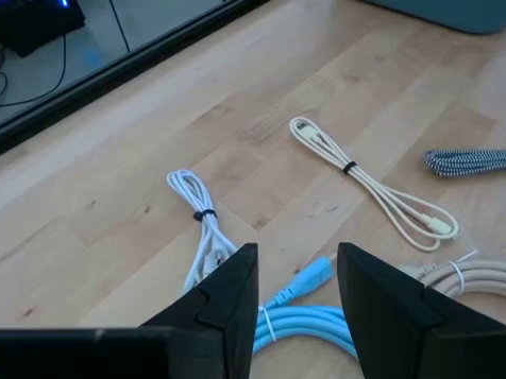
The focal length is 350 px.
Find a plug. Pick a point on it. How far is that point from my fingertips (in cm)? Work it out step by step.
Where the fingertips would meet: at (296, 254), depth ≈ 11.0 cm
Plug: at (317, 272), depth ≈ 24.1 cm
Ahead = object depth - fingertip depth = 24.1 - 11.0 = 13.1 cm
Right of the fingertips ≈ 2.7 cm
Down from the fingertips ≈ 3.5 cm
Straight-line distance = sqrt(ahead^2 + right^2 + down^2) = sqrt(13.1^2 + 2.7^2 + 3.5^2) = 13.8 cm
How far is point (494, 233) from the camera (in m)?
0.269
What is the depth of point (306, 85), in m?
0.386
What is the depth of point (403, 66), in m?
0.400
